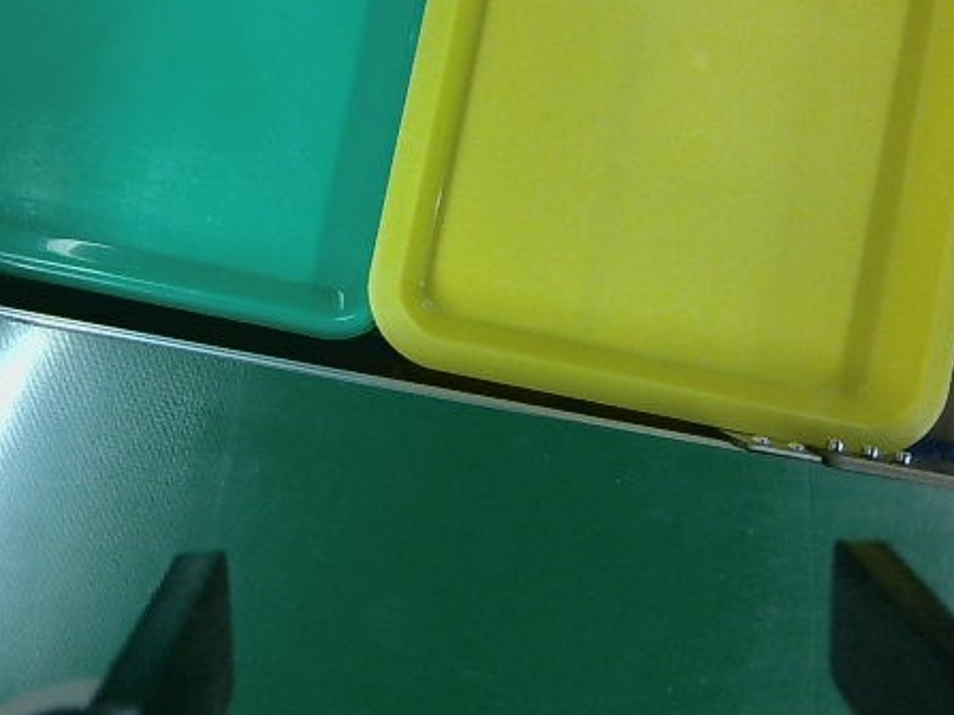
Moving the gripper left: does that take it away from the yellow tray at (703, 84)?
(a) Yes
(b) No
=> a
Gripper should avoid the yellow tray at (703, 84). Up or down in the image?
(a) down
(b) up
=> a
